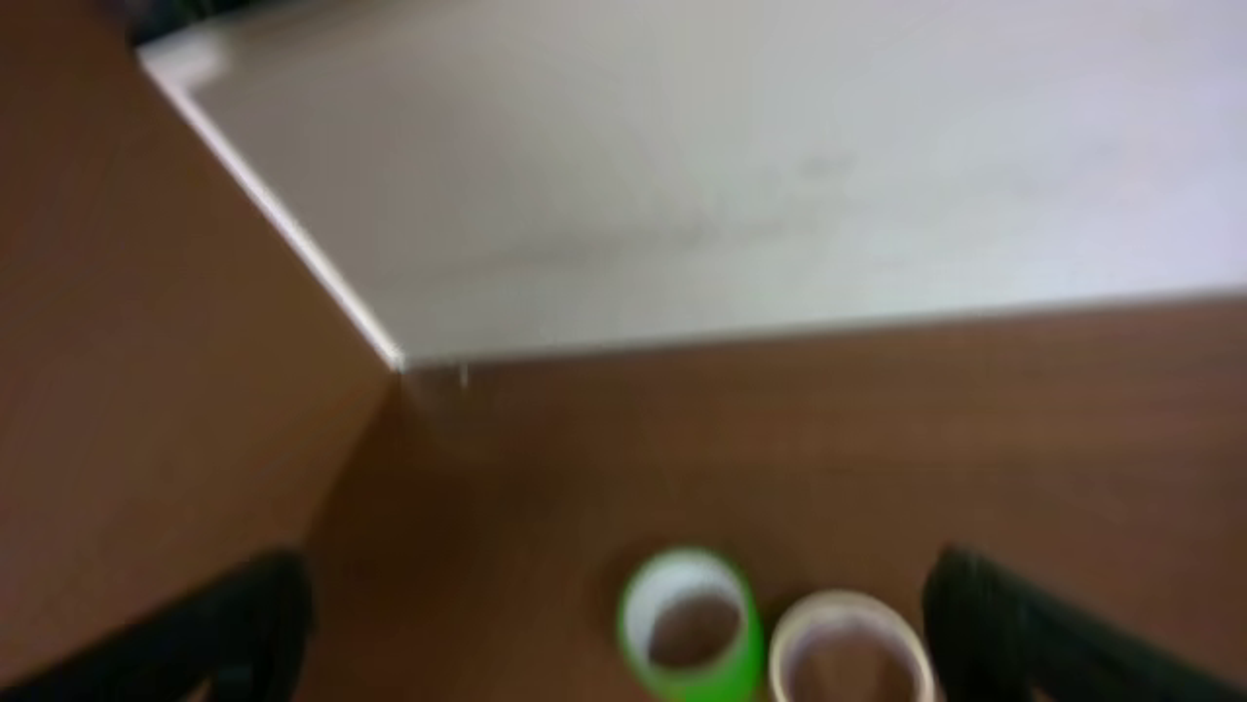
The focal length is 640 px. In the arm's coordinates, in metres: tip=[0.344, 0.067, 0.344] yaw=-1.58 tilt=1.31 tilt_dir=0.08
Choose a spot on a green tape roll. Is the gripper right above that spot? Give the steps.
Green tape roll: pixel (682, 576)
Going straight down, the gripper lands: below the image
Gap right in the image: about -0.059 m
Gap up in the image: about 0.178 m
Image right, in the arm's axes = (cos(yaw), sin(yaw)) = (cos(-1.58), sin(-1.58)) = (-0.009, -1.000)
Image up, in the arm's axes = (-sin(yaw), cos(yaw)) = (1.000, -0.009)
Move = gap right * image right + gap up * image up = -0.059 * (-0.009, -1.000) + 0.178 * (1.000, -0.009) = (0.179, 0.057) m
Goal = tip + move = (0.344, 0.067) + (0.179, 0.057) = (0.523, 0.124) m
Distance to move = sqrt(0.179^2 + 0.057^2) = 0.188 m
Lined up (within 0.02 m)? 0.188 >= 0.02, so no
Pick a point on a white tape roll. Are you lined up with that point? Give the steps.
White tape roll: pixel (838, 613)
Going straight down, the gripper lands: below the image
Gap right in the image: about 0.040 m
Gap up in the image: about 0.143 m
Image right, in the arm's axes = (cos(yaw), sin(yaw)) = (cos(-1.58), sin(-1.58)) = (-0.009, -1.000)
Image up, in the arm's axes = (-sin(yaw), cos(yaw)) = (1.000, -0.009)
Move = gap right * image right + gap up * image up = 0.040 * (-0.009, -1.000) + 0.143 * (1.000, -0.009) = (0.143, -0.041) m
Goal = tip + move = (0.344, 0.067) + (0.143, -0.041) = (0.487, 0.026) m
Distance to move = sqrt(0.143^2 + (-0.041)^2) = 0.149 m
Lined up (within 0.02 m)? 0.149 >= 0.02, so no
